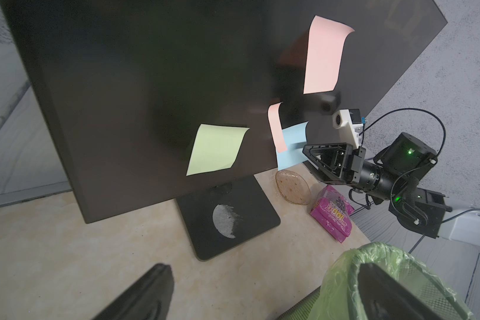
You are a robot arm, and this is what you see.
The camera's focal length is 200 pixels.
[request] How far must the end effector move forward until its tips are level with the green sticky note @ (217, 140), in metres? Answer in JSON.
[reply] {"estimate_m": 0.182}
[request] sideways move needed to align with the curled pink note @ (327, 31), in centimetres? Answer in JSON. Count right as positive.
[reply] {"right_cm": 8.4}
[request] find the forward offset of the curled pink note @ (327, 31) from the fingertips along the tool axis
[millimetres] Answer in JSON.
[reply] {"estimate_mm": 207}
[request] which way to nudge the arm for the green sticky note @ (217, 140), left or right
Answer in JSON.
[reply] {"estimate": "left"}
